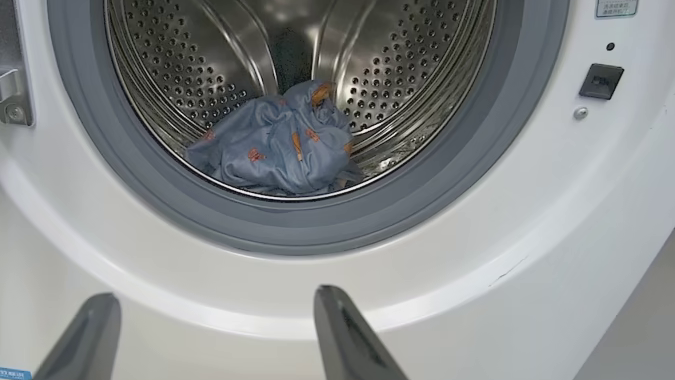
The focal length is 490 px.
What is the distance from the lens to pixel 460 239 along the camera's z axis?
39.3cm

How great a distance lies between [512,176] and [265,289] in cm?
20.1

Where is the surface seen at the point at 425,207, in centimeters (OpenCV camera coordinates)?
(6.1, 1.3, 37.8)

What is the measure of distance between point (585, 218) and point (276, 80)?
1.313 feet

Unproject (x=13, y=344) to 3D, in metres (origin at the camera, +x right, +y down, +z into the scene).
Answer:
(-0.288, 0.139, 0.385)

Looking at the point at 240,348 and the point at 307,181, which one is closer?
the point at 240,348

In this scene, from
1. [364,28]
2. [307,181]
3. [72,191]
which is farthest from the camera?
[364,28]

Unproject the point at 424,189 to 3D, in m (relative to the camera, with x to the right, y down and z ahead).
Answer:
(0.059, 0.000, 0.370)

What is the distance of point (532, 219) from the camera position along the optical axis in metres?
0.388

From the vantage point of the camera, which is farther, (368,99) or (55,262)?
(368,99)

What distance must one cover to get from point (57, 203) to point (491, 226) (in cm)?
32.5

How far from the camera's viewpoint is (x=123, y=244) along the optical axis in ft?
1.191

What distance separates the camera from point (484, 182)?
37.3cm

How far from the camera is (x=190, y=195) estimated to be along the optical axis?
14.08 inches

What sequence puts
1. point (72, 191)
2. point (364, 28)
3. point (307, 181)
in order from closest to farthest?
point (72, 191), point (307, 181), point (364, 28)

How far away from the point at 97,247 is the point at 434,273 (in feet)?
0.877

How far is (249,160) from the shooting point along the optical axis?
0.490 meters

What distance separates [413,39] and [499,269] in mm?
341

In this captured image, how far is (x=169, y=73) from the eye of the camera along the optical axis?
0.613 metres

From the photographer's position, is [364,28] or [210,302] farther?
[364,28]

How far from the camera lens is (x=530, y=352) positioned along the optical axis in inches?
17.10

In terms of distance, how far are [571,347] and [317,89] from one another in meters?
0.325

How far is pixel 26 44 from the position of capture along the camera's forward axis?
278mm
